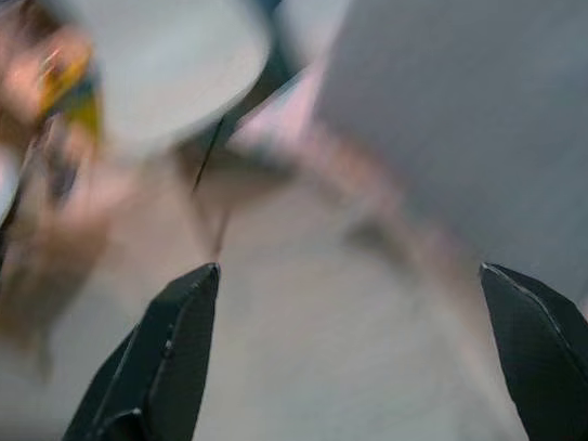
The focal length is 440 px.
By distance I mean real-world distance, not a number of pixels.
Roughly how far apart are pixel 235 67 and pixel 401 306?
2.037 ft

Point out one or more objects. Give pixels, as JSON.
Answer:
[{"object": "blurred grey pillow", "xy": [508, 99]}]

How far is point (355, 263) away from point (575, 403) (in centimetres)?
85.1

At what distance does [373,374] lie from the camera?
31.21 inches

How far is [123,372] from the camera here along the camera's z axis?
0.072m

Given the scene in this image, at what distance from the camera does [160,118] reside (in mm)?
954

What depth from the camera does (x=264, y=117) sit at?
482 millimetres

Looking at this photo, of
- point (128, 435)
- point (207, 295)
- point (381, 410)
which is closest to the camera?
point (128, 435)

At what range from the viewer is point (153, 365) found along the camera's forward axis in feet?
0.241

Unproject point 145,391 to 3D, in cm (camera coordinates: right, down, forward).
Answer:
(-2.3, 2.7, 6.9)

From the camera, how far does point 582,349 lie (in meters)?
0.074

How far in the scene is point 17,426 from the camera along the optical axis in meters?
0.912

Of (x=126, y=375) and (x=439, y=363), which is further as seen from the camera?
(x=439, y=363)

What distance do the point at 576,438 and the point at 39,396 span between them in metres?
1.102

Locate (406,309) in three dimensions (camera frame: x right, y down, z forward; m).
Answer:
(0.217, 0.171, 0.834)

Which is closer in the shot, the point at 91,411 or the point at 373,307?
the point at 91,411

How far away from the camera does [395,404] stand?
2.496ft

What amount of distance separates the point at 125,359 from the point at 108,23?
1.076 metres
